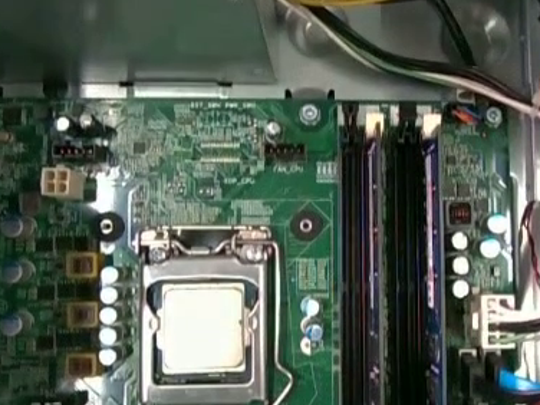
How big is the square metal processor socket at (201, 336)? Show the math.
Real span: about 3.3 cm
Edges: (201, 283), (201, 374)
Apparent span = 374 - 283 = 91 px
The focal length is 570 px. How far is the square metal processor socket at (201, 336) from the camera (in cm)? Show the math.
Distance = focal length * real span / apparent span = 570 * 3.3 / 91 = 20.7 cm
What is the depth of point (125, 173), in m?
0.22
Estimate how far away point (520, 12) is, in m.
0.24
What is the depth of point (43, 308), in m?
0.21
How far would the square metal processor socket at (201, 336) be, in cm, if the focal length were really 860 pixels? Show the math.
Distance = focal length * real span / apparent span = 860 * 3.3 / 91 = 31.2 cm
